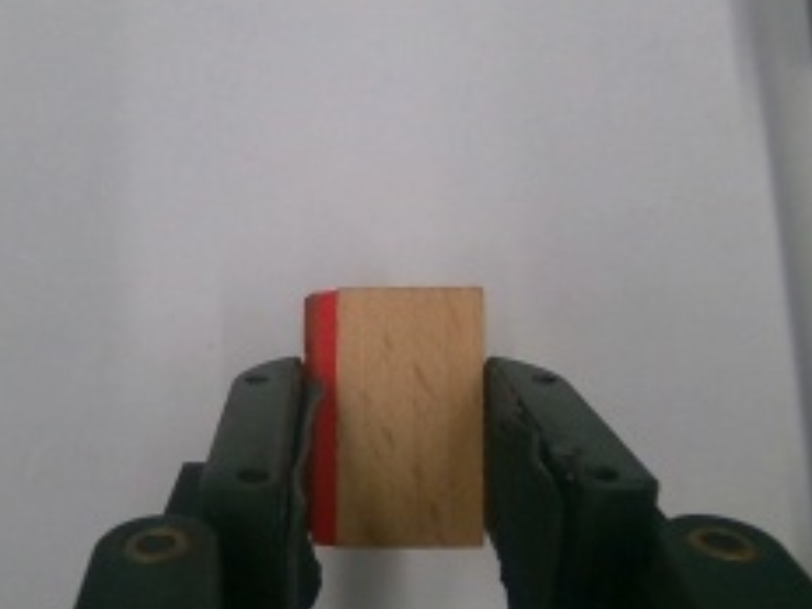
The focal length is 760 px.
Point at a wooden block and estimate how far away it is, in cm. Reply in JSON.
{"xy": [397, 418], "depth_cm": 9.4}
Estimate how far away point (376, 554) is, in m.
0.137
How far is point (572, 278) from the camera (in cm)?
14.2
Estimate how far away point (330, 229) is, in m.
0.145
